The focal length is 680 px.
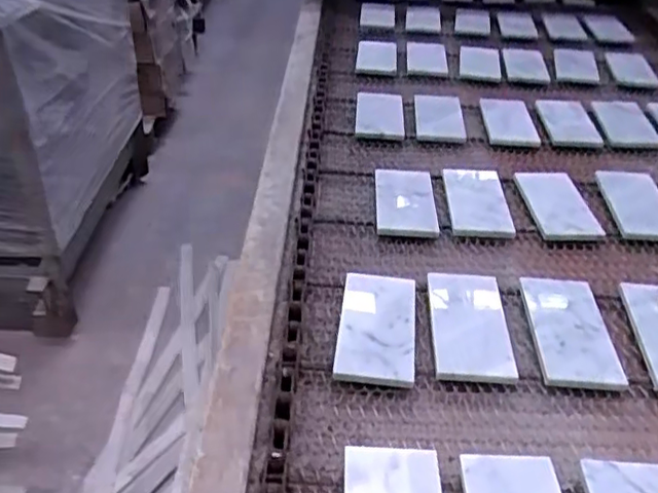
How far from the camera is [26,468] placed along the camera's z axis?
1.457 metres

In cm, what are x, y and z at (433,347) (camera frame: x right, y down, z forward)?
(11.0, 10.7, 71.3)

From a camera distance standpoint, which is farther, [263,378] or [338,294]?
[338,294]

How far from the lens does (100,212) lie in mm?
2194

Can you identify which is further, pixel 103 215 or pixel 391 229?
pixel 103 215

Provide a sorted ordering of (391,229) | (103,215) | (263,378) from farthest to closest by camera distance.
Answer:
1. (103,215)
2. (391,229)
3. (263,378)

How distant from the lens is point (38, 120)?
56.61 inches

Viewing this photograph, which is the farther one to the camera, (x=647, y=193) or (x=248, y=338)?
(x=647, y=193)

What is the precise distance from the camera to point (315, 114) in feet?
3.976

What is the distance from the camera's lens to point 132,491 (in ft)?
4.711

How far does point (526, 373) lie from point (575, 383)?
1.84 inches

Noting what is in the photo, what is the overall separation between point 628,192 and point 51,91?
4.058ft

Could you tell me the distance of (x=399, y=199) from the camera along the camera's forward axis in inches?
37.09

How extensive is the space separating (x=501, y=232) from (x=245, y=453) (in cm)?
49.0

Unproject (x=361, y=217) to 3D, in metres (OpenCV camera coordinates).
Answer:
(0.044, -0.040, 0.924)

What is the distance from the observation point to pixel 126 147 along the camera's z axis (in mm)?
2357

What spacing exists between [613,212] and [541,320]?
0.296 m

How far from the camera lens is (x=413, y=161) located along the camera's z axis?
3.561ft

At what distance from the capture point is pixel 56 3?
1.246 metres

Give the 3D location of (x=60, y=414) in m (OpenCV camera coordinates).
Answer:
(-0.636, 0.397, 1.599)

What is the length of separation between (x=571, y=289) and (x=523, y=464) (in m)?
0.283

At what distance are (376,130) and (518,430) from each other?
2.152 feet

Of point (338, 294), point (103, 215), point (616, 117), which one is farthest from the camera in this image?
point (103, 215)
